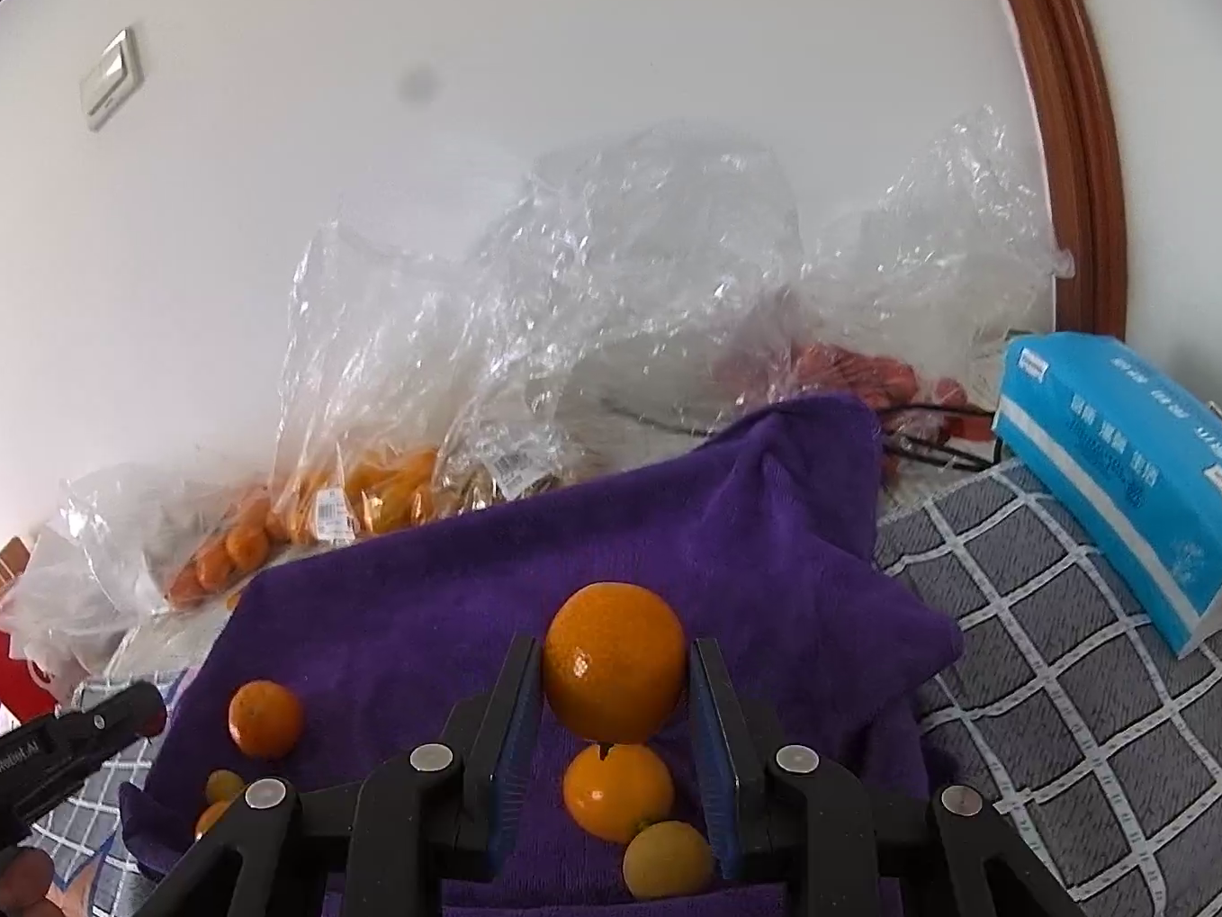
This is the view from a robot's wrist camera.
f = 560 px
The estimated width of the orange located at <615, 641> is 0.03 m.
Depth comparison of the purple towel located at <750, 531> and the orange located at <615, 641>: the farther is the purple towel.
